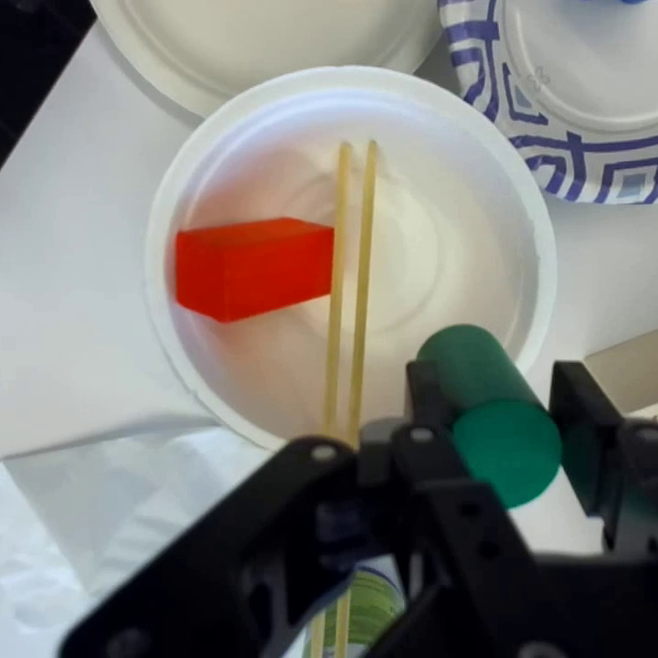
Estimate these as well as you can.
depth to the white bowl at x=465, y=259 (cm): 29
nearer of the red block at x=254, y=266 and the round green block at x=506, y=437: round green block
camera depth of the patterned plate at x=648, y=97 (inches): 11
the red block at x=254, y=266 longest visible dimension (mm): 64
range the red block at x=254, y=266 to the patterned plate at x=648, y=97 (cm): 18
